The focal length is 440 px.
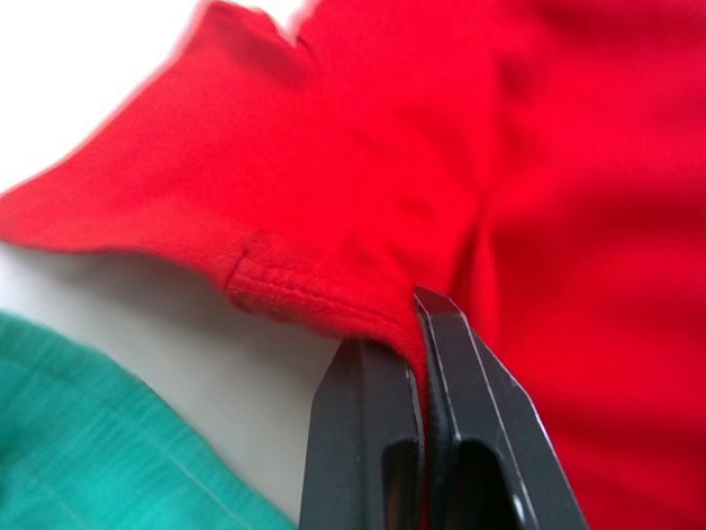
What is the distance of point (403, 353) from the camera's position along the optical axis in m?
0.065

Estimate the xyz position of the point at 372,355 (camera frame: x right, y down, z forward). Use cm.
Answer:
(0.3, 1.3, 6.5)

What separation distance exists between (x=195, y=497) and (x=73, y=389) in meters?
0.035

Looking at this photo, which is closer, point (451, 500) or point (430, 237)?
point (451, 500)

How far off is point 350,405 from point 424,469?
0.013 meters

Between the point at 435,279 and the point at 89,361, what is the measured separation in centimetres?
7.8

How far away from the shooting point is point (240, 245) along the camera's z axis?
0.077 m

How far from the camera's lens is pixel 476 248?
105mm

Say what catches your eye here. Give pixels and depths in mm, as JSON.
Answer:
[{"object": "cloth", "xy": [329, 299], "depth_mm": 68}]

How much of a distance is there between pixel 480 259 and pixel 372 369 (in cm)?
5.1

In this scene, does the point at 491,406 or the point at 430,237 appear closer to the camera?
the point at 491,406

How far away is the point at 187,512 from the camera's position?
85 millimetres

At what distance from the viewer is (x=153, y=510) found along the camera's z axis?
0.085m

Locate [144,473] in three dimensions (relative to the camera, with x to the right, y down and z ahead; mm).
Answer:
(-42, 42, 88)

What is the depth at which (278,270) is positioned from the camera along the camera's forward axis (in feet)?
0.235

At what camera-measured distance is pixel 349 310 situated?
6.8 cm

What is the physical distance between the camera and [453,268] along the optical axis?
0.102 m
